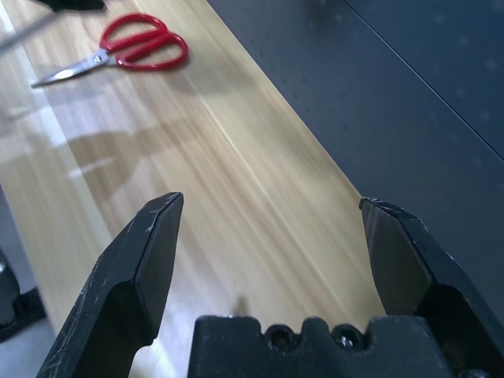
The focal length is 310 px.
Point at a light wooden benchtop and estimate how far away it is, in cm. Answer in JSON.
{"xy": [272, 250], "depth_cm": 25.9}
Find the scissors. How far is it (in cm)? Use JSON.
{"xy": [153, 39], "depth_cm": 35.6}
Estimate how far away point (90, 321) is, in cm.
7.0
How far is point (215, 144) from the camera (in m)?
0.305
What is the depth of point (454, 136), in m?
0.230
